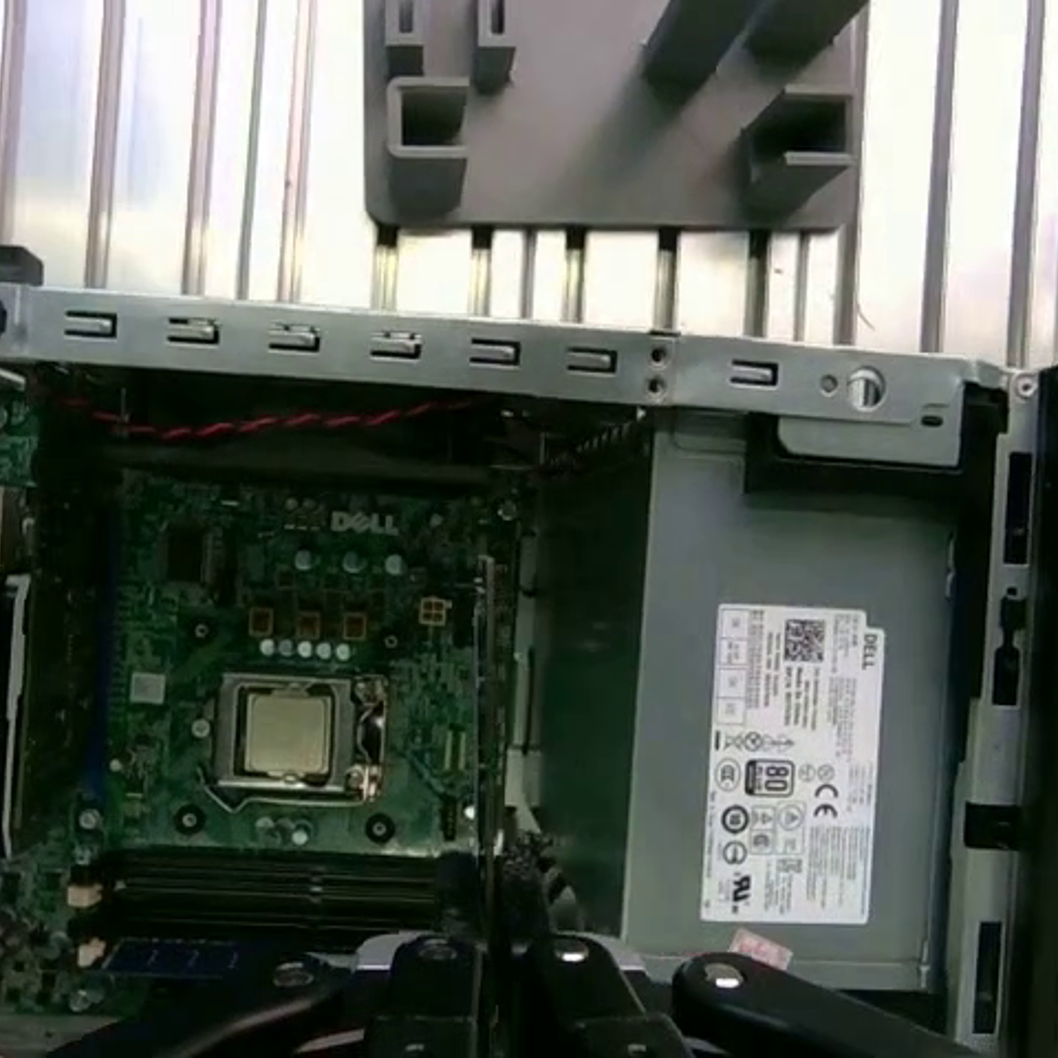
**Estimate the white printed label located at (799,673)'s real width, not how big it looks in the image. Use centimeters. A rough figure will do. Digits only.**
4

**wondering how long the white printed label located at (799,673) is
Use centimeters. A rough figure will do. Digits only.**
8

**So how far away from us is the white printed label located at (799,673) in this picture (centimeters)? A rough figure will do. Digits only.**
21

